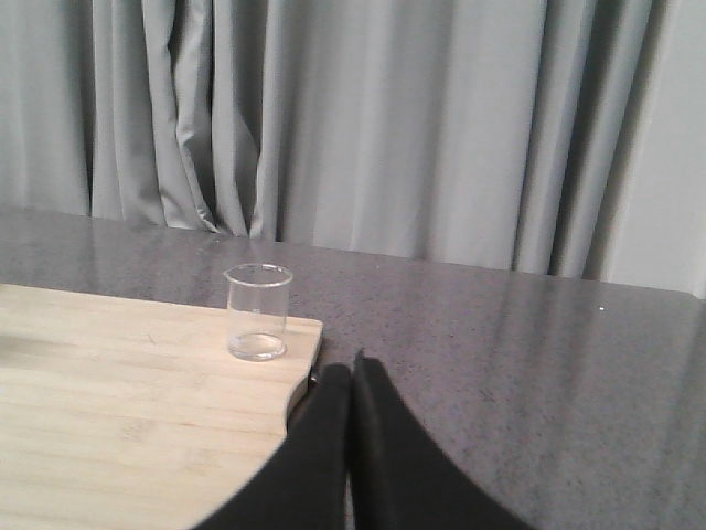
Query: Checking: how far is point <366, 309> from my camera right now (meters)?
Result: 0.570
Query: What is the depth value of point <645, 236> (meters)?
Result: 0.736
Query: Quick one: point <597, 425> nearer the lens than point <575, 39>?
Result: Yes
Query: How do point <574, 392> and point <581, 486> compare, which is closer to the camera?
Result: point <581, 486>
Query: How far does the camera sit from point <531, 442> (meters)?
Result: 0.364
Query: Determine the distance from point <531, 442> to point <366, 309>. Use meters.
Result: 0.242
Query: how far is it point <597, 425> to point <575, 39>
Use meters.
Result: 0.496
